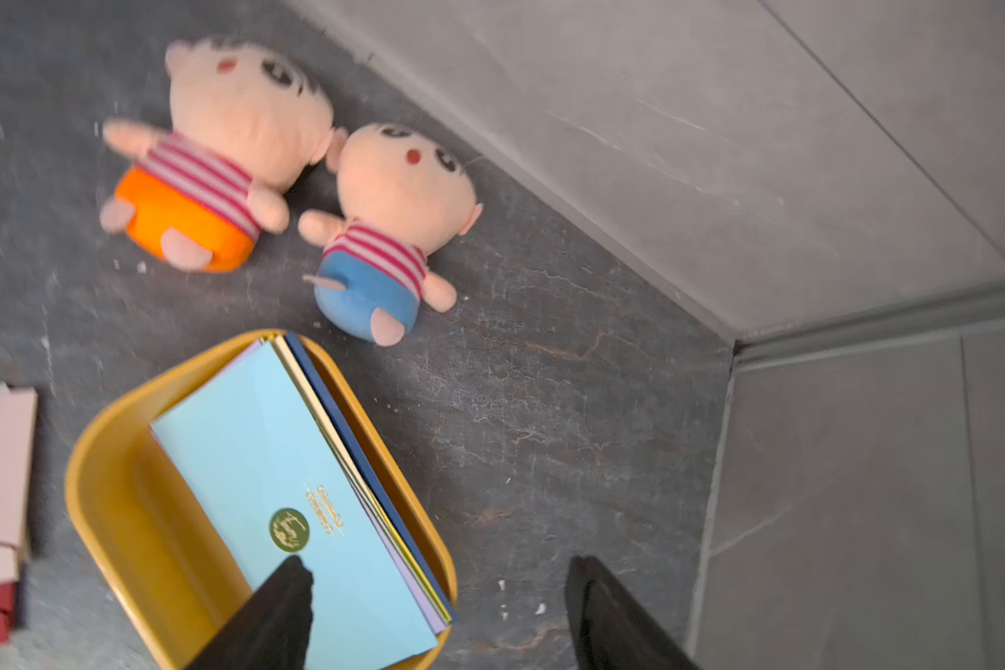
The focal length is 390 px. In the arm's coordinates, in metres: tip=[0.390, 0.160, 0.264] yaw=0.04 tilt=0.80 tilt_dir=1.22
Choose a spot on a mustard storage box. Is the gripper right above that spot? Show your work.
Mustard storage box: at (150, 539)
Going straight down, the gripper lands at: (349, 502)
Error right in the picture: about -0.119 m
Error up in the picture: about -0.024 m
Picture right, in the arm's axes = (cos(yaw), sin(yaw)) = (cos(0.04), sin(0.04)) = (0.999, 0.040)
Picture up, in the arm's axes = (-sin(yaw), cos(yaw)) = (-0.040, 0.999)
Move = error right * picture right + error up * picture up = -0.119 * (0.999, 0.040) + (-0.024) * (-0.040, 0.999) = (-0.118, -0.029) m
New position = tip + move = (0.390, 0.160) + (-0.118, -0.029) = (0.272, 0.131) m
Distance to move = sqrt((-0.118)^2 + (-0.029)^2) = 0.122 m
Lined up (within 0.02 m)? 0.122 >= 0.02, so no
